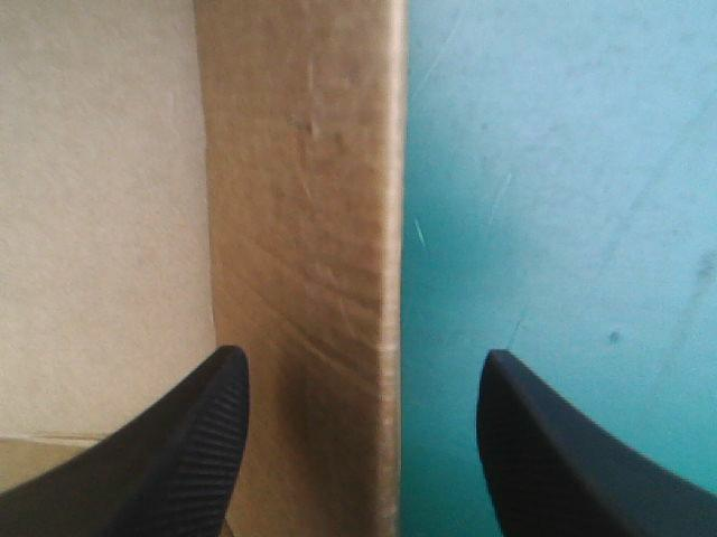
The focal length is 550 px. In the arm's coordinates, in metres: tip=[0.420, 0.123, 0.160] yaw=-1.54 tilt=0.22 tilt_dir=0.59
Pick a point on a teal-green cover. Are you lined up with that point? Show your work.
Teal-green cover: pixel (561, 212)
Going straight down, the gripper lands at: (384, 298)
Gap right in the picture: about 0.058 m
Gap up in the picture: about 0.031 m
Picture right, in the arm's axes = (cos(yaw), sin(yaw)) = (cos(-1.54), sin(-1.54)) = (0.031, -1.000)
Picture up, in the arm's axes = (-sin(yaw), cos(yaw)) = (1.000, 0.031)
Move = gap right * picture right + gap up * picture up = 0.058 * (0.031, -1.000) + 0.031 * (1.000, 0.031) = (0.033, -0.057) m
Goal = tip + move = (0.420, 0.123) + (0.033, -0.057) = (0.453, 0.066) m
Length of the move = sqrt(0.033^2 + (-0.057)^2) = 0.066 m
Lined up (within 0.02 m)? 0.066 >= 0.02, so no
